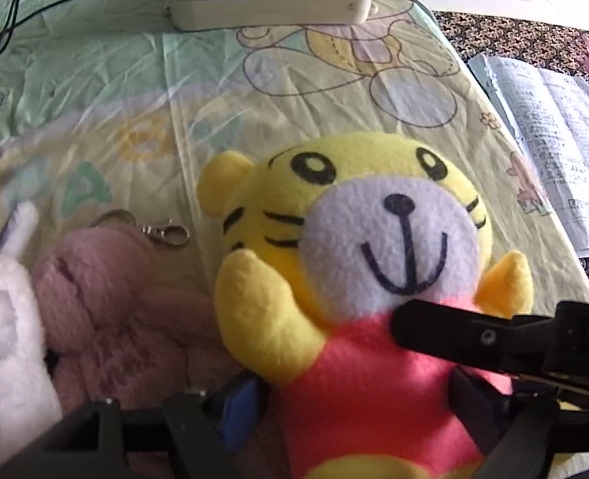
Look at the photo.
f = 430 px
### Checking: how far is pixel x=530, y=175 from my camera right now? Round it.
Looks like 27cm.

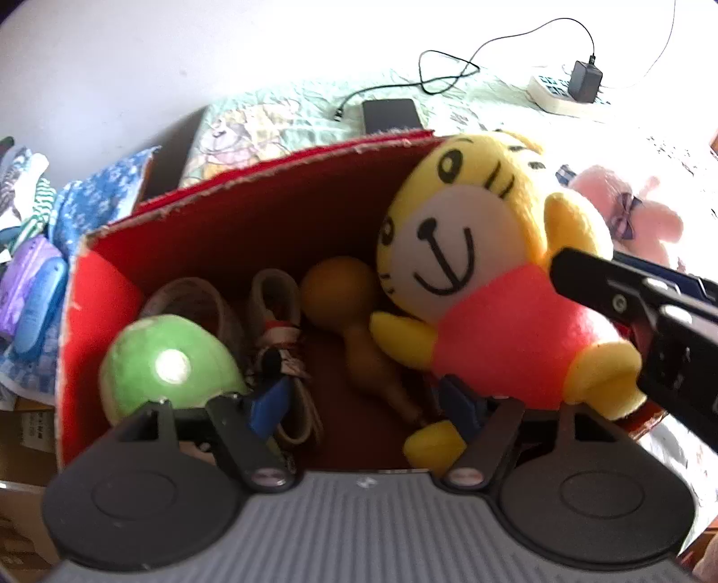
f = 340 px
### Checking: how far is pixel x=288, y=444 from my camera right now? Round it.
Looks like 18cm.

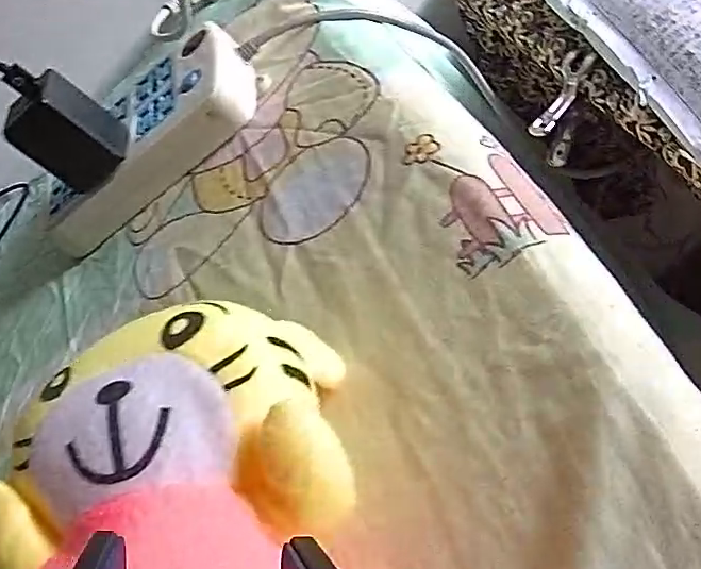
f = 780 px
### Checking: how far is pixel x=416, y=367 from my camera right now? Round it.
Looks like 29cm.

